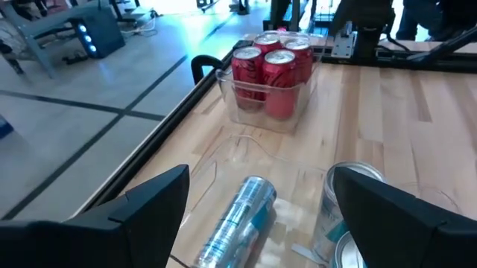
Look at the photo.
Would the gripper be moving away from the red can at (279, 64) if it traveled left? yes
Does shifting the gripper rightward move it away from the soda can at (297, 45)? no
